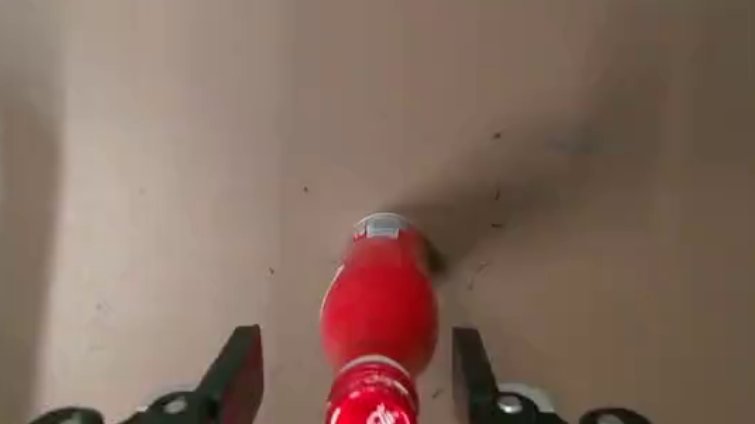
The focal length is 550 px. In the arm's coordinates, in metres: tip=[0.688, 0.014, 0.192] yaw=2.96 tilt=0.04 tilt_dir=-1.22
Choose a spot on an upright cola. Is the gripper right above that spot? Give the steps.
Upright cola: at (376, 303)
Going straight down, the gripper lands at: (373, 272)
Error right in the image ~ 0.002 m
Error up in the image ~ -0.007 m
Image right, in the arm's axes = (cos(yaw), sin(yaw)) = (cos(2.96), sin(2.96)) = (-0.984, 0.181)
Image up, in the arm's axes = (-sin(yaw), cos(yaw)) = (-0.181, -0.984)
Move = error right * image right + error up * image up = 0.002 * (-0.984, 0.181) + (-0.007) * (-0.181, -0.984) = (-0.001, 0.007) m
New position = tip + move = (0.688, 0.014) + (-0.001, 0.007) = (0.687, 0.021) m
Length of the move = sqrt((-0.001)**2 + 0.007**2) = 0.007 m
Lined up (within 0.02 m)? 0.007 < 0.02, so yes
